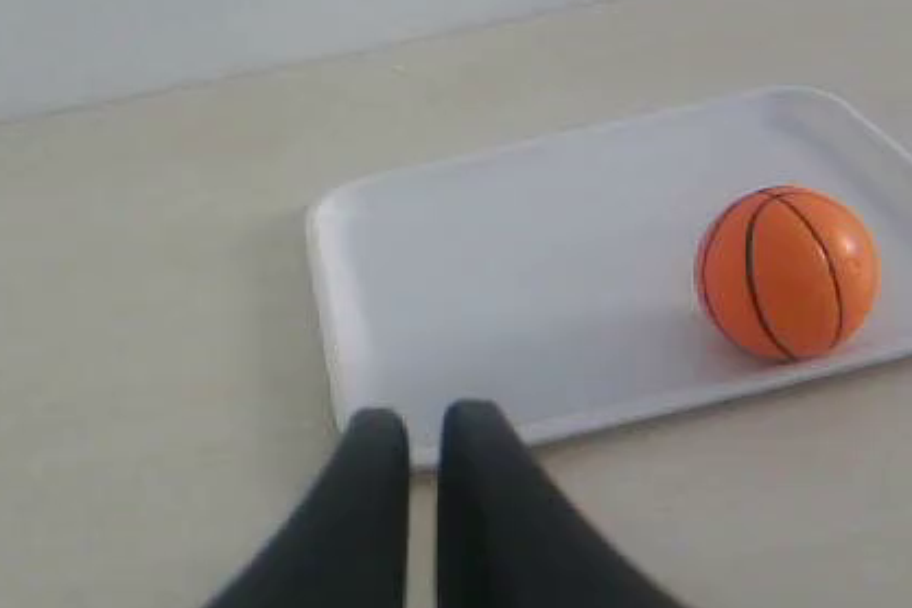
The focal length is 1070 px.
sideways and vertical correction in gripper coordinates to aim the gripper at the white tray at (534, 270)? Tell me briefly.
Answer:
Move 5 centimeters right and 10 centimeters down.
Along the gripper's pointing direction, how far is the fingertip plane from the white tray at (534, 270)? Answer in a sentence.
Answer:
Moving straight along its axis, the tool tip reaches the level of the white tray at (534, 270) after 33 centimeters.
